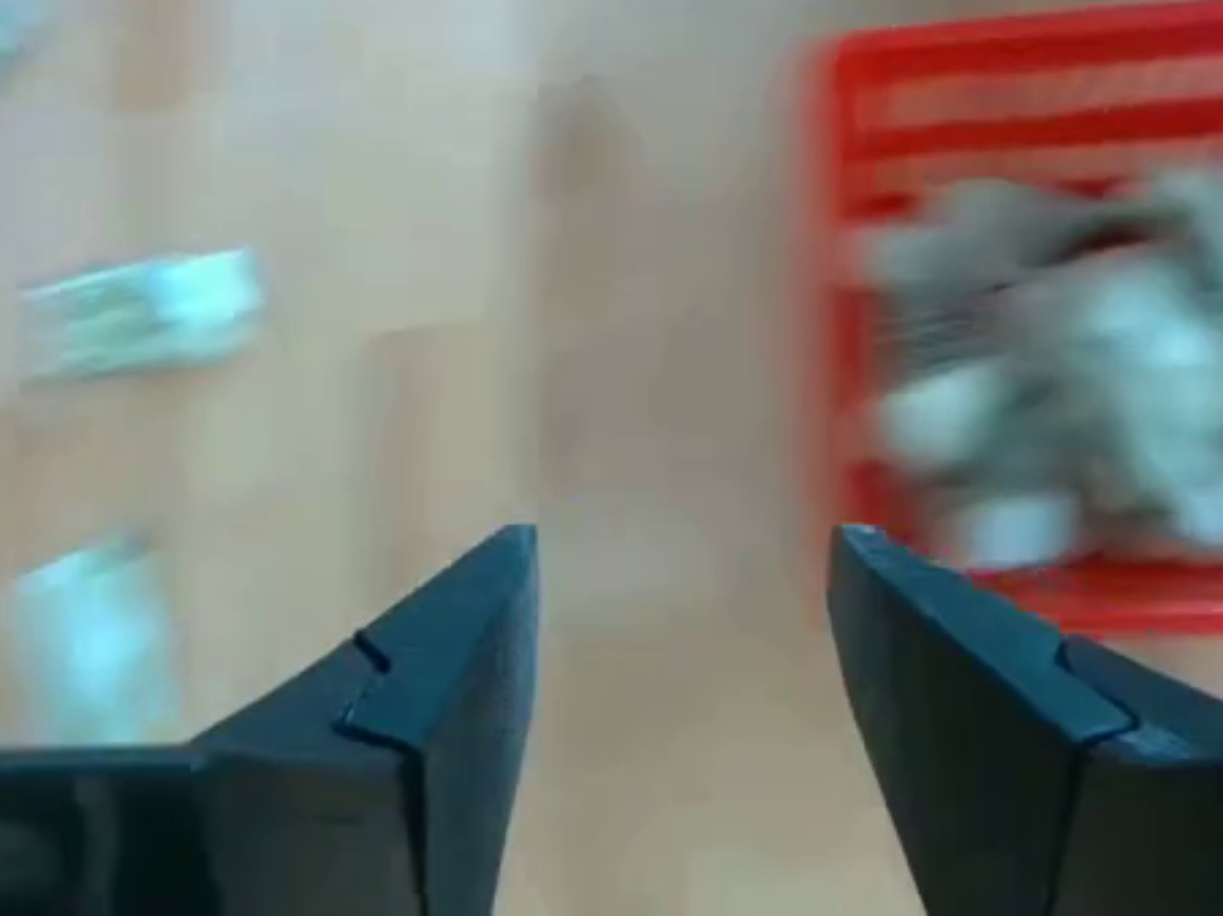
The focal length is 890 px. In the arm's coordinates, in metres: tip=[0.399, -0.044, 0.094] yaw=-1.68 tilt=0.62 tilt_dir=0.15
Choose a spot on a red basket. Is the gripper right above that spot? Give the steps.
Red basket: at (1074, 99)
Going straight down, the gripper lands at: (743, 603)
Offset right in the picture ≈ 0.073 m
Offset up in the picture ≈ 0.100 m
Picture right, in the arm's axes = (cos(yaw), sin(yaw)) = (cos(-1.68), sin(-1.68)) = (-0.109, -0.994)
Picture up, in the arm's axes = (-sin(yaw), cos(yaw)) = (0.994, -0.109)
Move = offset right · picture right + offset up · picture up = 0.073 · (-0.109, -0.994) + 0.100 · (0.994, -0.109) = (0.091, -0.083) m
Goal = tip + move = (0.399, -0.044) + (0.091, -0.083) = (0.490, -0.127) m
Length of the move = √(0.091² + (-0.083)²) = 0.123 m
Lined up (within 0.02 m)? 0.123 ≥ 0.02, so no
